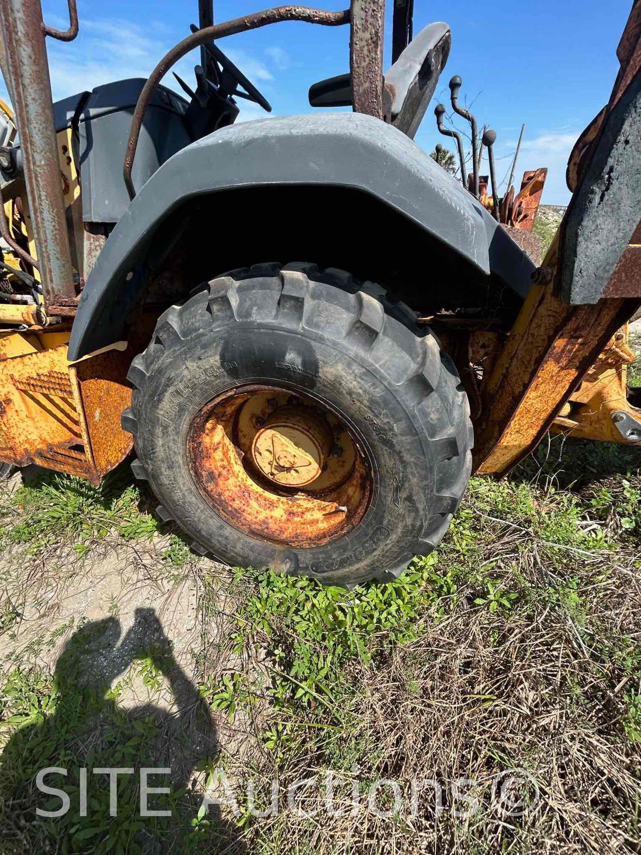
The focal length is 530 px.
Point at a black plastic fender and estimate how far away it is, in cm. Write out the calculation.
Pixel: (294, 164)
Endpoints: (109, 236), (458, 181)
Span in the image = sqrt((458 - 109)^2 + (236 - 181)^2) = 353 px
Real span ≈ 118.0 cm
Depth = focal length * real span / span in the image = 530 * 118.0 / 353 = 177.2 cm
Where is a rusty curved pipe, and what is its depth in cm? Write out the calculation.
Pixel: (203, 38)
Endpoints: (126, 143), (347, 10)
Span in the image = sqrt((347 - 126)^2 + (143 - 10)^2) = 258 px
Real span ≈ 92.5 cm
Depth = focal length * real span / span in the image = 530 * 92.5 / 258 = 190.0 cm
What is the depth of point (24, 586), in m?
2.844
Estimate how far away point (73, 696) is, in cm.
225.7
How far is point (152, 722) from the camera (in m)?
2.168
